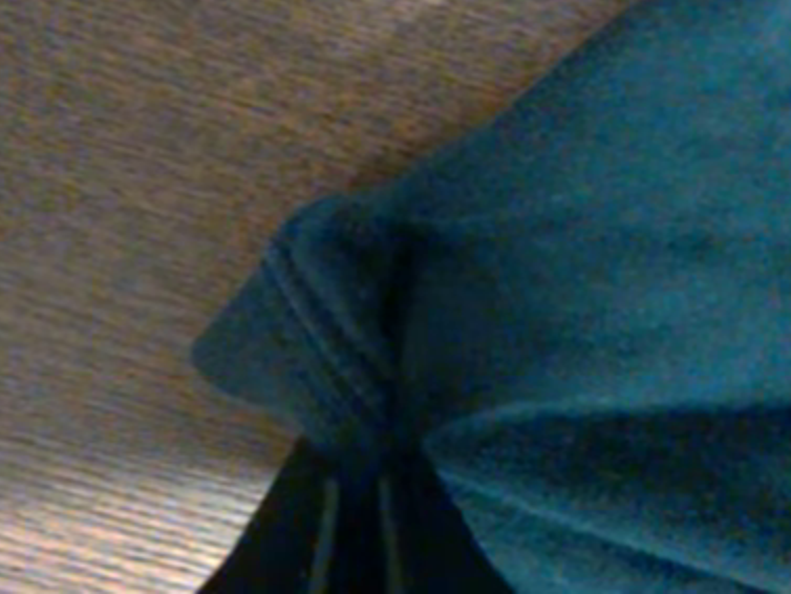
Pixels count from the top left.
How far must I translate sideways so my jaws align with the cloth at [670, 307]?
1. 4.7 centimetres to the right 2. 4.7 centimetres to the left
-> 1.
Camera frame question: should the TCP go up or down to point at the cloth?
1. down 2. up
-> 2.
